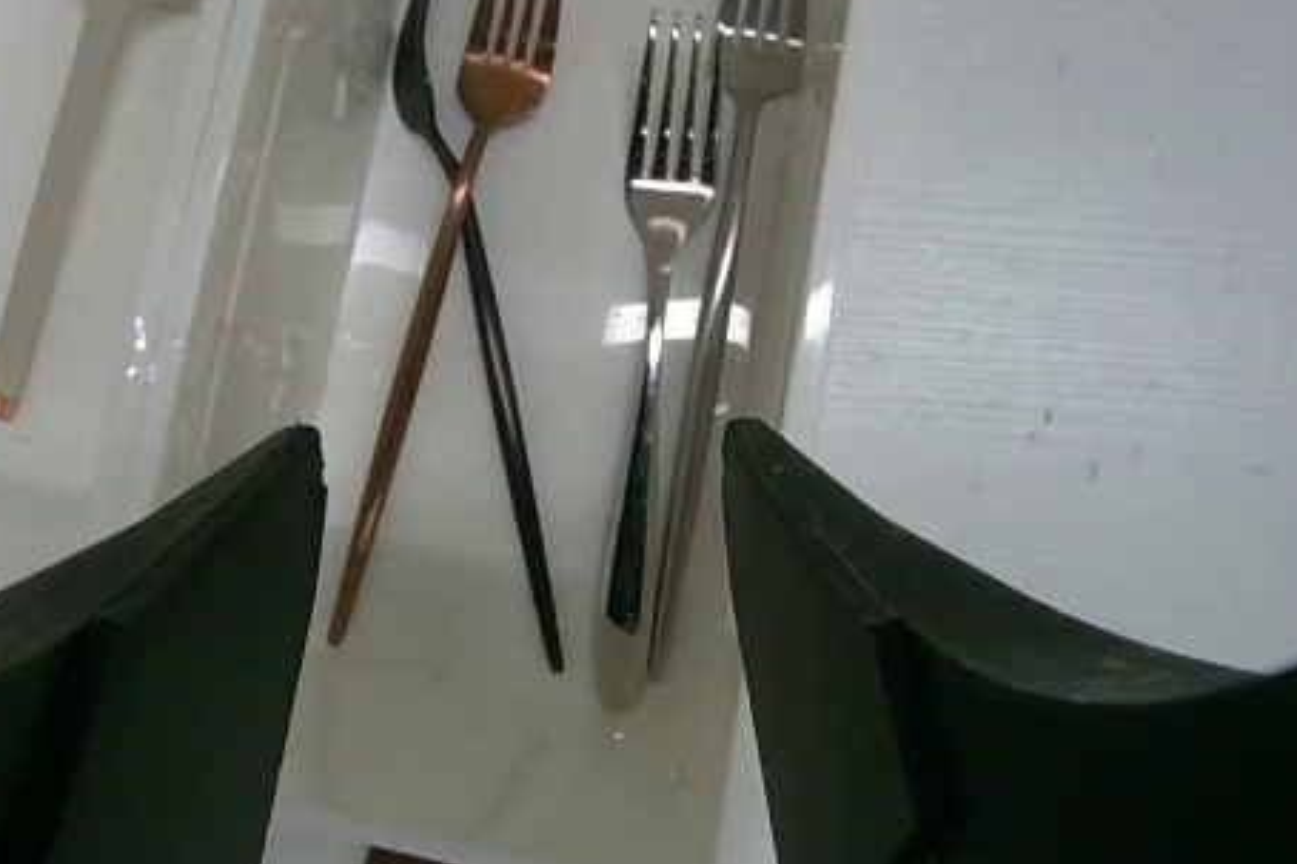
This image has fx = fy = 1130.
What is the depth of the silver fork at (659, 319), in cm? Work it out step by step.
Real span ≈ 19.9 cm
Opposite edges: (629, 709), (682, 21)
Apparent span = sqrt((682 - 629)^2 + (709 - 21)^2) = 690 px
Distance from the camera = focal length * real span / apparent span = 1130 * 19.9 / 690 = 32.6 cm
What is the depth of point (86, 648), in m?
0.078
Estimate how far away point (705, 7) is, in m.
0.337
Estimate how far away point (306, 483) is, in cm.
13.7
